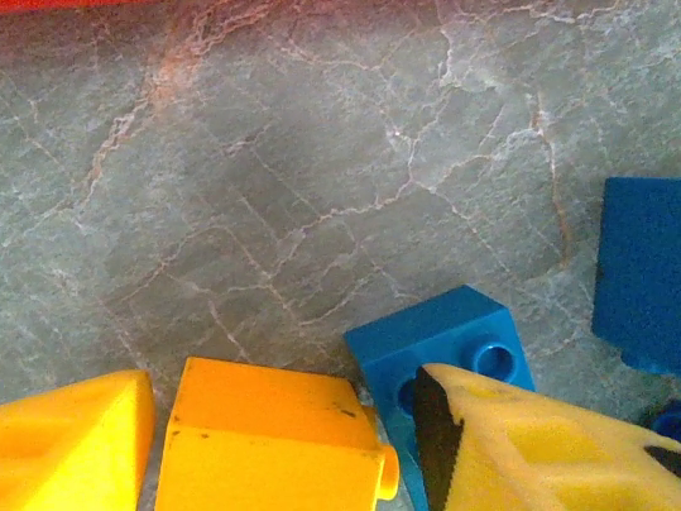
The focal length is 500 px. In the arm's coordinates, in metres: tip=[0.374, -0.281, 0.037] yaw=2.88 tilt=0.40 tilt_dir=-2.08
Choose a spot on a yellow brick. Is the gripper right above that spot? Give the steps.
Yellow brick: at (264, 447)
Spot straight below the gripper: (276, 392)
Offset right in the image ≈ -0.004 m
Offset up in the image ≈ -0.005 m
Image right, in the arm's axes = (cos(yaw), sin(yaw)) = (cos(2.88), sin(2.88)) = (-0.966, 0.259)
Image up, in the arm's axes = (-sin(yaw), cos(yaw)) = (-0.259, -0.966)
Move = offset right × image right + offset up × image up = -0.004 × (-0.966, 0.259) + (-0.005) × (-0.259, -0.966) = (0.005, 0.004) m
Goal = tip + move = (0.374, -0.281) + (0.005, 0.004) = (0.379, -0.277) m
Length of the move = √(0.005² + 0.004²) = 0.006 m
Lined up (within 0.02 m)? 0.006 < 0.02, so yes
